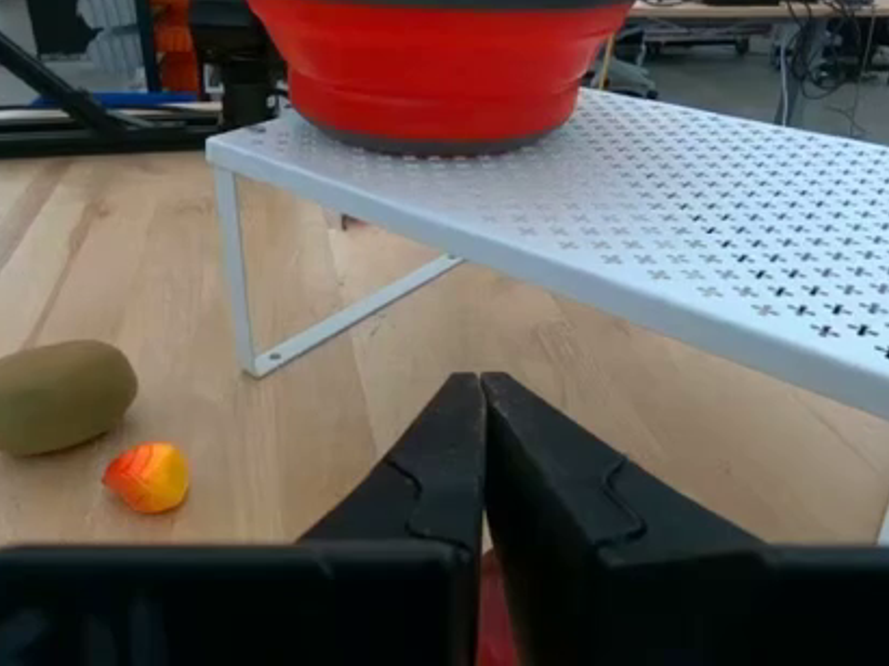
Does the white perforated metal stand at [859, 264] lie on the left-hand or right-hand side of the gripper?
right
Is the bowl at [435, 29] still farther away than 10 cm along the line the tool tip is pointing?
yes
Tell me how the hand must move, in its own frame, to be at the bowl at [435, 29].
0.1 cm left, then 5.2 cm up, then 16.5 cm forward
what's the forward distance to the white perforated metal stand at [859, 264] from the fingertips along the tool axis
11.5 cm
